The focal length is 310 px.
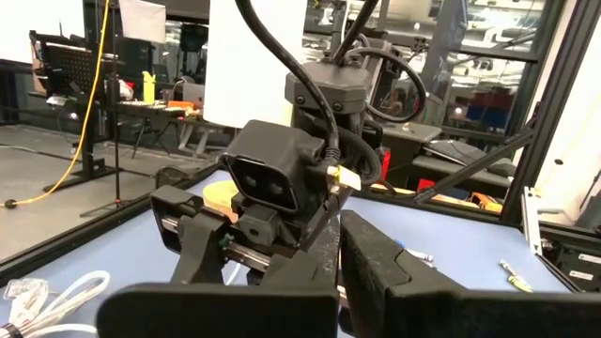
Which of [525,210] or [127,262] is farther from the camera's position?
[525,210]

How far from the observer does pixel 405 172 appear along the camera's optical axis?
1.07 metres

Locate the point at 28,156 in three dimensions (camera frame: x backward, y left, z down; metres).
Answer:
(-3.073, 2.806, -0.162)

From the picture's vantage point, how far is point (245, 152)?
174mm

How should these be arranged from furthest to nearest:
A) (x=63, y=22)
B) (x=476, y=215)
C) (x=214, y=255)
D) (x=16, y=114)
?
(x=16, y=114) → (x=63, y=22) → (x=476, y=215) → (x=214, y=255)

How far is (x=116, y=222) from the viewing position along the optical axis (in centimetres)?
46.5

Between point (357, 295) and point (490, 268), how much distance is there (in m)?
0.54

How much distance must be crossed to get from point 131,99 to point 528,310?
263.6 cm

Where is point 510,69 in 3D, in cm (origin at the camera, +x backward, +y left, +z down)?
(-317.1, -218.1, -107.8)

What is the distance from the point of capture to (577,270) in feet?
2.30

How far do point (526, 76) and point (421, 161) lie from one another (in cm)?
297.6

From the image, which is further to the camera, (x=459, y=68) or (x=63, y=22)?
(x=459, y=68)

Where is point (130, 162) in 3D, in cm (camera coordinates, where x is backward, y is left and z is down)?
(-322.9, 184.1, -9.9)

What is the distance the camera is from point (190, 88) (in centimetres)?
239.0

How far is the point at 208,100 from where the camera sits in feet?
1.57

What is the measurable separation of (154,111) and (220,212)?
7.025 feet

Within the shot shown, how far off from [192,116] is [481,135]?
3.00 meters

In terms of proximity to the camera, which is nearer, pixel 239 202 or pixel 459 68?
pixel 239 202

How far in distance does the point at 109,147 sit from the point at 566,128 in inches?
167.62

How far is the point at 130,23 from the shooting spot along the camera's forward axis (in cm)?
288.2

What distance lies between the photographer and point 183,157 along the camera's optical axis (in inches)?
138.23

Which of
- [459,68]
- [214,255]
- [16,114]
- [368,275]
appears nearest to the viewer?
[368,275]

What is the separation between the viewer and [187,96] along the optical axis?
2393mm
